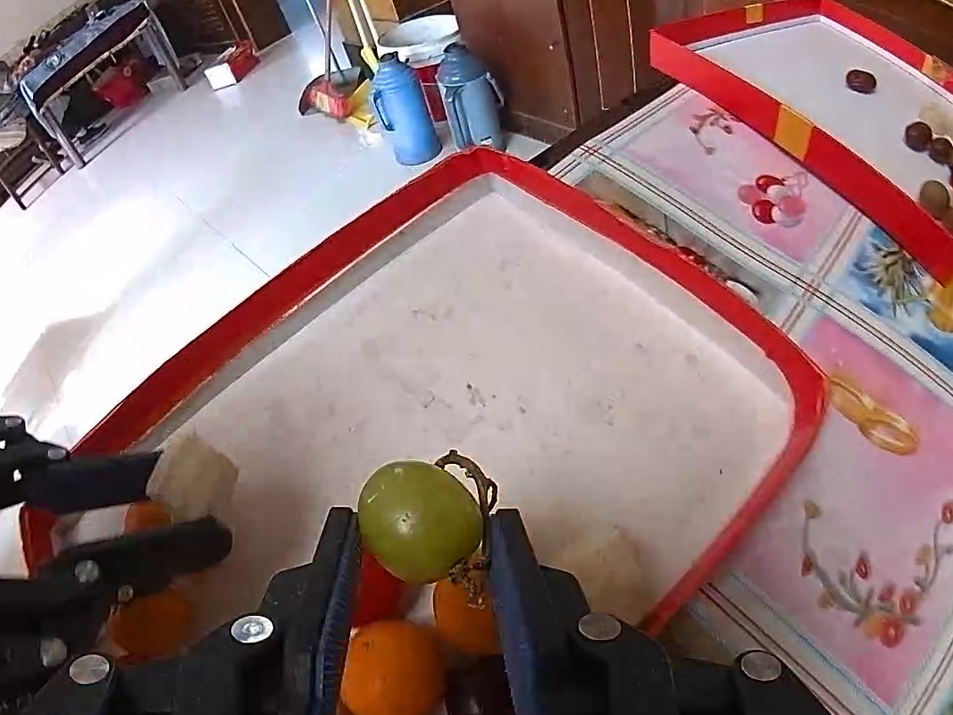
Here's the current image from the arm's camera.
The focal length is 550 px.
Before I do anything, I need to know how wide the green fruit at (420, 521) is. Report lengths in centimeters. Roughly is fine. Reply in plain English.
Around 3 cm, I'd say.
